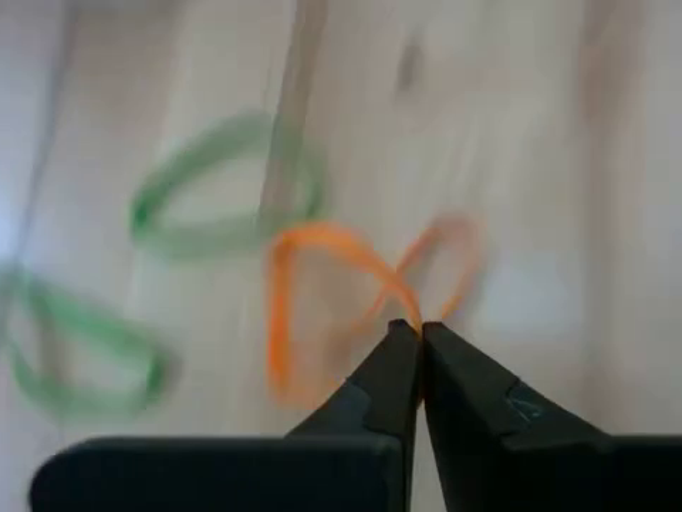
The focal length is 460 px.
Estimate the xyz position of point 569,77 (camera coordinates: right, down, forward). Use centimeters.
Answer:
(8.3, -6.5, 16.1)

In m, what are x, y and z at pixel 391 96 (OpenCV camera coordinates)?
(0.019, -0.060, 0.171)

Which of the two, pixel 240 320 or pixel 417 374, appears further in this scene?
pixel 240 320

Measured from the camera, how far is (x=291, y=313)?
0.16 m

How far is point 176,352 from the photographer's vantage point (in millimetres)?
165

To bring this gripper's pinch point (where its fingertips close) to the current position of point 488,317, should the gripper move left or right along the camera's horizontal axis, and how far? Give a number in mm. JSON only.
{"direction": "right", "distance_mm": 30}

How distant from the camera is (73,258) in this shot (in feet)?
0.59

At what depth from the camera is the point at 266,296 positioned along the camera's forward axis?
0.537 ft

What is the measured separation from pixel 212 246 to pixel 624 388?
14.7 cm

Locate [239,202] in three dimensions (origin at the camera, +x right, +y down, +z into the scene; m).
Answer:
(-0.037, -0.019, 0.172)

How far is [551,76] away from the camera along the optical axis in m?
0.16

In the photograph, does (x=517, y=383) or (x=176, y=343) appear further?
(x=176, y=343)

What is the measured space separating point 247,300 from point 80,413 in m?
0.07

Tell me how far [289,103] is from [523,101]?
0.09 m

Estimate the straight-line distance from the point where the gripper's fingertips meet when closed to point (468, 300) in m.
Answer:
0.05

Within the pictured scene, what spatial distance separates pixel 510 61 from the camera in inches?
6.54

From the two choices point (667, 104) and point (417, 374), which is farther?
point (667, 104)

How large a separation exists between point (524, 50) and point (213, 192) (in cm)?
12.7

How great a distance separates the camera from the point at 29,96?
0.20 meters

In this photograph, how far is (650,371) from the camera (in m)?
0.14

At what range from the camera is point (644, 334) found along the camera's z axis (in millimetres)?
141

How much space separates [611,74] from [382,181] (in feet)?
0.30

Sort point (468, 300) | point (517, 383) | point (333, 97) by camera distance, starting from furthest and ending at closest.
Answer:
point (333, 97), point (468, 300), point (517, 383)

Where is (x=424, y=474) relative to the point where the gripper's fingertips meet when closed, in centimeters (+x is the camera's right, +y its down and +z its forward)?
(0.8, 5.0, 3.6)

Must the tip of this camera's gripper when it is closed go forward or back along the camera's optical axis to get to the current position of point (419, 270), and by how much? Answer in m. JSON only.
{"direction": "forward", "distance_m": 0.049}

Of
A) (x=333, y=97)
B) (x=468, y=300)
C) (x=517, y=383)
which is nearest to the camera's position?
(x=517, y=383)
